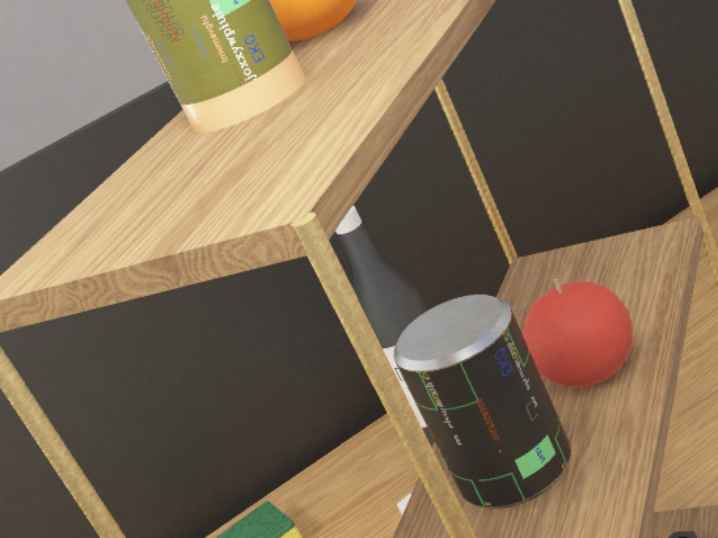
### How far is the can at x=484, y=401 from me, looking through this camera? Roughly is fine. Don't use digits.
Sixty-six centimetres.

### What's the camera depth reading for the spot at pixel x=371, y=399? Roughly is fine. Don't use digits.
One hundred forty-nine centimetres.

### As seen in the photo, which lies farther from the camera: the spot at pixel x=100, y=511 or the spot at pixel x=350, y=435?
The spot at pixel x=350, y=435.

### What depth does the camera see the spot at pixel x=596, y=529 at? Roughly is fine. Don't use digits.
Sixty-five centimetres.

